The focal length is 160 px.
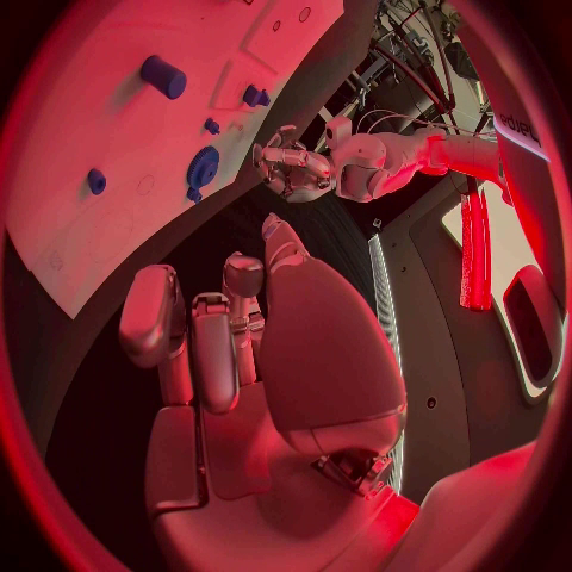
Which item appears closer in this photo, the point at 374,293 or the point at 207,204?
the point at 207,204

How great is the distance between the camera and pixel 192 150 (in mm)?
166

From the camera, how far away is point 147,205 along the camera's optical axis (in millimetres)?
152

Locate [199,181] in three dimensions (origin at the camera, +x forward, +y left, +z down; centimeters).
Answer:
(20.8, 12.6, -12.8)

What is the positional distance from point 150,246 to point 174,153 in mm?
138

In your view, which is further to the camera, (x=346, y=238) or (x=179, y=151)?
(x=346, y=238)

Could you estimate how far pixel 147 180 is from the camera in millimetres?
128

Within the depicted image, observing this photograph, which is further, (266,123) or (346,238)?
(346,238)

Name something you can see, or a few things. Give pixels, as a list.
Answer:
- board (95, 132)

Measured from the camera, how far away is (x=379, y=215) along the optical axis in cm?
277.4

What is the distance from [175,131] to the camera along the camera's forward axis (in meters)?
0.120

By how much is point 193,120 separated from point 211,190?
6.96 inches

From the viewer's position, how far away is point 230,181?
1.185ft

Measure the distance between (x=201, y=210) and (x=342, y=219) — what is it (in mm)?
2233

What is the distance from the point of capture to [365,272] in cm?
219.1

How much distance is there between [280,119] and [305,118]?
22.9cm

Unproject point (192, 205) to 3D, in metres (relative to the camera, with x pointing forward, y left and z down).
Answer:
(0.263, 0.169, -0.122)

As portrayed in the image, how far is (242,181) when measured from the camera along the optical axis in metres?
0.440
